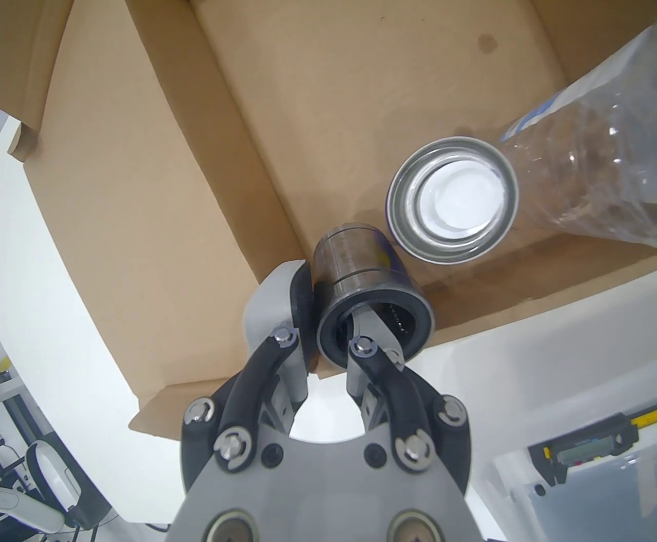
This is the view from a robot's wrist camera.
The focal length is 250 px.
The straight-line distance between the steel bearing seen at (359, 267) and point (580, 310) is 17 cm.
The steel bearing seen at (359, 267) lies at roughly 12 cm from the camera.
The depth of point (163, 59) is 13 cm.
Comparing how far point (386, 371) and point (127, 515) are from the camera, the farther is point (127, 515).
